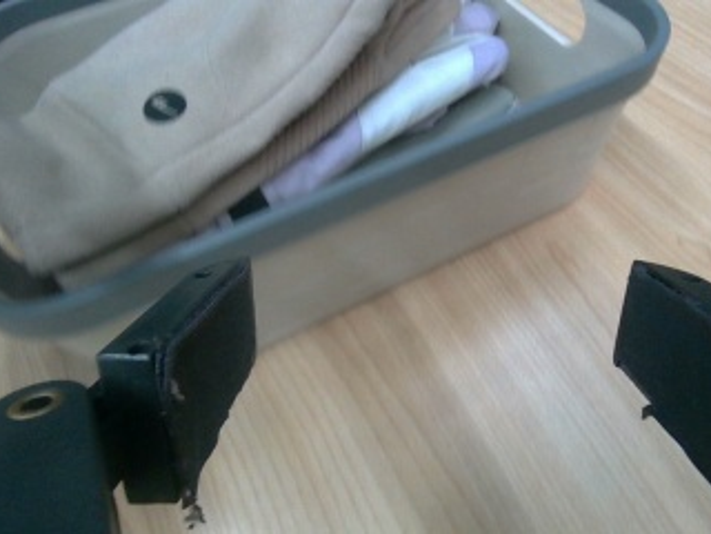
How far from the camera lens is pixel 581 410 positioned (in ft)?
0.62

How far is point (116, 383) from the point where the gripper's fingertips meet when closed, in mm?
68

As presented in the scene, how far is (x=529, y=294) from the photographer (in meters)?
0.22

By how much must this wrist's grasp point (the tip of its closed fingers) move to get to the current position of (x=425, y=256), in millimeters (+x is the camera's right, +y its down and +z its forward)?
(15, -11, 103)

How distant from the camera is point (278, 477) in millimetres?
191

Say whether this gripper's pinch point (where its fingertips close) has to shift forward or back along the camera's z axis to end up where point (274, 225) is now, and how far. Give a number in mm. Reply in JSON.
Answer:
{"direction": "forward", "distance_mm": 36}

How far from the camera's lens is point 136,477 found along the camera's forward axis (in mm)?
67

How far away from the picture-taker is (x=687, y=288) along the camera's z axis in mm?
75

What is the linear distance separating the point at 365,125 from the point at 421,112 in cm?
2.9

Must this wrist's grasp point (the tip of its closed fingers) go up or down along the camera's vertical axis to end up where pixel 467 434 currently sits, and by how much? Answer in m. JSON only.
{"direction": "down", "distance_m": 0.060}

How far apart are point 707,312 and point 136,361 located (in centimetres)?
8.0

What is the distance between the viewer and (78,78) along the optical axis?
0.705 feet

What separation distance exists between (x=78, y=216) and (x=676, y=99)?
0.31 meters

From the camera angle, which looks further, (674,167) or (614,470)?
(674,167)

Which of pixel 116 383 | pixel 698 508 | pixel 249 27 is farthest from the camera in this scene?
pixel 249 27

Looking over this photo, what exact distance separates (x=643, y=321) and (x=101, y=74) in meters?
0.23

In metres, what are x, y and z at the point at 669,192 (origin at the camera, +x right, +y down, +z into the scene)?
(0.163, -0.039, 0.238)

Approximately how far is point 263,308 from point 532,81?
0.616 feet

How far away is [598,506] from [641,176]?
0.550 ft

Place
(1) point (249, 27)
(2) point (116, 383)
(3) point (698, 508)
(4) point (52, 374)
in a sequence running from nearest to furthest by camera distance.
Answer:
1. (2) point (116, 383)
2. (3) point (698, 508)
3. (1) point (249, 27)
4. (4) point (52, 374)

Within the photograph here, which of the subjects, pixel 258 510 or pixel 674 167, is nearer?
pixel 258 510

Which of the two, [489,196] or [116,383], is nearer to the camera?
[116,383]

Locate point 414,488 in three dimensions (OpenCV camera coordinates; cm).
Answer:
(2.3, 8.4, 18.2)

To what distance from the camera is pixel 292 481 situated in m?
0.19

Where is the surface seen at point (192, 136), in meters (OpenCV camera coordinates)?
(-0.062, -0.050, 0.190)

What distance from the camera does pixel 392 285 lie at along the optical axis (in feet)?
0.73

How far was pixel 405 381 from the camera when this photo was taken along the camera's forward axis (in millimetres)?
205
